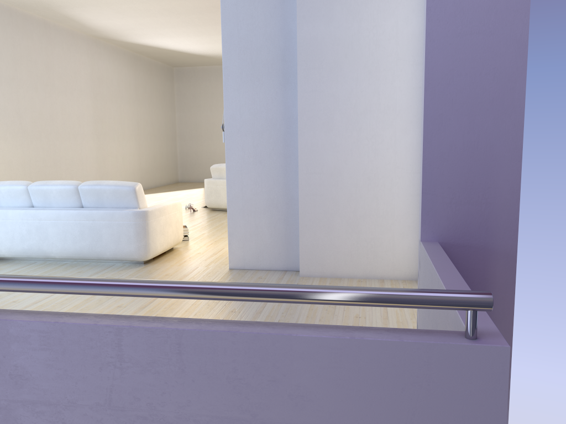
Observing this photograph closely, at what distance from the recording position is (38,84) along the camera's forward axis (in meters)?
9.02

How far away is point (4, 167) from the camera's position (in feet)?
26.9

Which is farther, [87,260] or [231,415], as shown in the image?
[87,260]

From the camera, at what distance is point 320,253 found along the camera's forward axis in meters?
4.42

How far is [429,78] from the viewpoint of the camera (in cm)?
208

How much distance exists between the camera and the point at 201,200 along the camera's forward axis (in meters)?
10.7

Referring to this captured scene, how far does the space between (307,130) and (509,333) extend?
258 cm

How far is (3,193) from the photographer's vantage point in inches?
204

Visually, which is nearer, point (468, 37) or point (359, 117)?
point (468, 37)

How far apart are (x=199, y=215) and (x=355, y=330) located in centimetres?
742

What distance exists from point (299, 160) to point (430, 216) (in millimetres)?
2281

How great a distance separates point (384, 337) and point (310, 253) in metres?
3.31

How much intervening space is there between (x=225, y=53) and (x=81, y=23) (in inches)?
255

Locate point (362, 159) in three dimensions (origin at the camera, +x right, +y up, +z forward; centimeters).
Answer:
(69, 46, 424)

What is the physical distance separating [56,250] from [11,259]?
2.13ft

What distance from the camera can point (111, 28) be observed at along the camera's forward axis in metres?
10.0

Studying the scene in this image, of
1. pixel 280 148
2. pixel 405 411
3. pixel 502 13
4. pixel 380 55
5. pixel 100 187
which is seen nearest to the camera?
pixel 405 411

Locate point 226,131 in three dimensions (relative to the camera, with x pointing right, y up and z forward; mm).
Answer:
(-527, 760, 4603)

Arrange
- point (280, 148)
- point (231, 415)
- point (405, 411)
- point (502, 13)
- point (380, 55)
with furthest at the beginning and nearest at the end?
1. point (280, 148)
2. point (380, 55)
3. point (502, 13)
4. point (231, 415)
5. point (405, 411)

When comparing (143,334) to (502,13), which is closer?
(143,334)

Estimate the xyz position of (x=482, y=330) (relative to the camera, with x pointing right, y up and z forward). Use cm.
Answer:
(47, -28, 115)

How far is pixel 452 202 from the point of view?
2134mm

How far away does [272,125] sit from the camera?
452 centimetres
